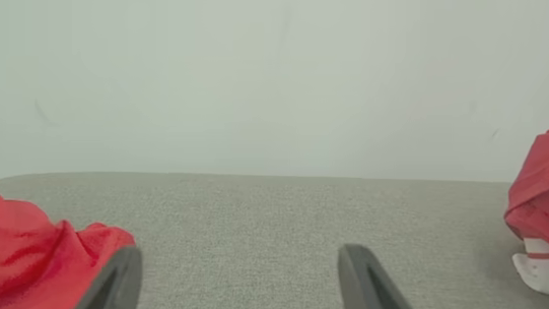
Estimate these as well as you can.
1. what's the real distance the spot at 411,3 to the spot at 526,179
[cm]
They're about 35.5 centimeters apart.
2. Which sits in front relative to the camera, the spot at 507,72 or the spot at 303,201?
The spot at 303,201, it seems.
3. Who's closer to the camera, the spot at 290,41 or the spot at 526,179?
The spot at 526,179 is the nearer one.
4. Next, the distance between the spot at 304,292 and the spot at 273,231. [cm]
Estimated: 8.2 centimeters.
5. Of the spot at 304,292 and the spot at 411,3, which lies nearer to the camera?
Should be the spot at 304,292.
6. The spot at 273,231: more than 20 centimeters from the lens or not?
yes
